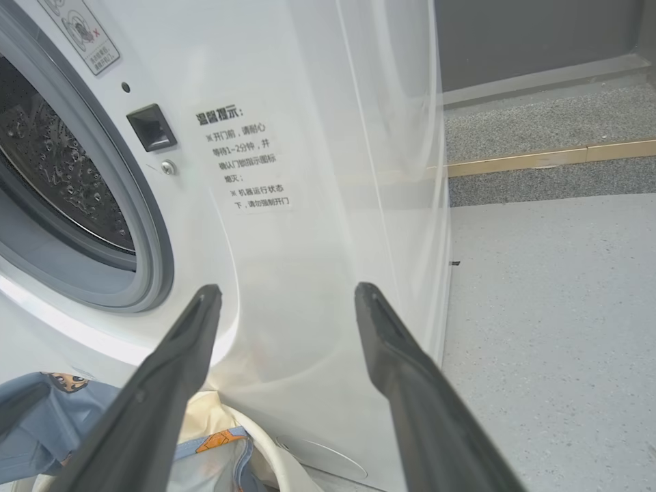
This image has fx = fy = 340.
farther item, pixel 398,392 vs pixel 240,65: pixel 240,65
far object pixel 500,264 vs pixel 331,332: pixel 500,264
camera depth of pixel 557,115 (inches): 32
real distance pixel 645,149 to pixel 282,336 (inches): 32
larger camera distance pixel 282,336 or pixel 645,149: pixel 645,149
